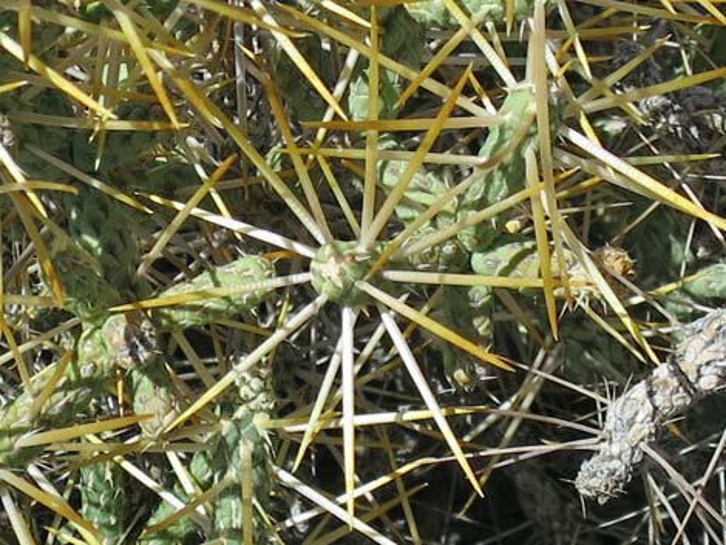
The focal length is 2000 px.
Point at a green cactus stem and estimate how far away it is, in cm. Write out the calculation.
Position in the image: (215, 304)
Edge pixels: (156, 323), (272, 267)
Size in the image = sqrt((272 - 156)^2 + (323 - 267)^2) = 129 px
Physical size: about 2.4 cm
Distance from the camera = focal length * physical size / size in the image = 2000 * 2.4 / 129 = 37.2 cm
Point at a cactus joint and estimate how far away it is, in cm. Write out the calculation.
Position in the image: (340, 272)
Edge pixels: (337, 241), (345, 304)
Size in the image = sqrt((345 - 337)^2 + (304 - 241)^2) = 64 px
Physical size: about 1.1 cm
Distance from the camera = focal length * physical size / size in the image = 2000 * 1.1 / 64 = 34.4 cm
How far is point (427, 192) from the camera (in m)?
0.37
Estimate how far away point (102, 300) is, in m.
0.37
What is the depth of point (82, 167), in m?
0.37
